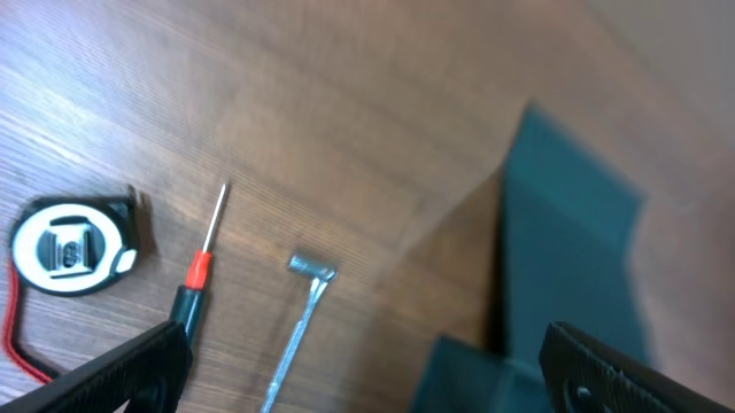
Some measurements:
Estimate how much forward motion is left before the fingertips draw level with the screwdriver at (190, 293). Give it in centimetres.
The screwdriver at (190, 293): 10.9 centimetres.
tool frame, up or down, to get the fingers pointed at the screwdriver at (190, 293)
Shift down.
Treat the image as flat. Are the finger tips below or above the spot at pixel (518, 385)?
The finger tips appear above the spot at pixel (518, 385) in the image.
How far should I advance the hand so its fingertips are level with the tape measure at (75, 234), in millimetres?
Still 95 millimetres.
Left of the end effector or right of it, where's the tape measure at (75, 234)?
It's left for the tape measure at (75, 234).
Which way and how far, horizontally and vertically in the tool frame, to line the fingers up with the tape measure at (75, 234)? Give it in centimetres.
It's 15.2 centimetres left and 2.5 centimetres down.
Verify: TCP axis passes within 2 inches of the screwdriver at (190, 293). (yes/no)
no
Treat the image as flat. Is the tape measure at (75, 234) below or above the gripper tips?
The tape measure at (75, 234) appears above the gripper tips in the image.
